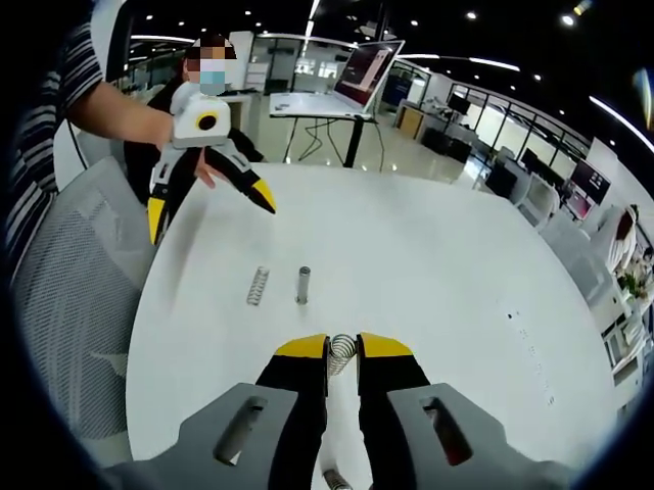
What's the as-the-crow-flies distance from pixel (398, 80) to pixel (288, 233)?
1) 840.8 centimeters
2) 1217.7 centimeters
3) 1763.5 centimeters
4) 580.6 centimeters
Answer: 4
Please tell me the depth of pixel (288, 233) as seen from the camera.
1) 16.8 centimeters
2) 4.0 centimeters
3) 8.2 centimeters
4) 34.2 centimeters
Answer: 4
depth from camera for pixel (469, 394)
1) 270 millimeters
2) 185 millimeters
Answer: 2
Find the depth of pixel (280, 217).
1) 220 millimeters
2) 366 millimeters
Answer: 2
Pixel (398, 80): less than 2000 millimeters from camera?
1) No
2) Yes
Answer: 1
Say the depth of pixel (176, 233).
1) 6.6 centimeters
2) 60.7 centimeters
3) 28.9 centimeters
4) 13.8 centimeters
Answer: 3
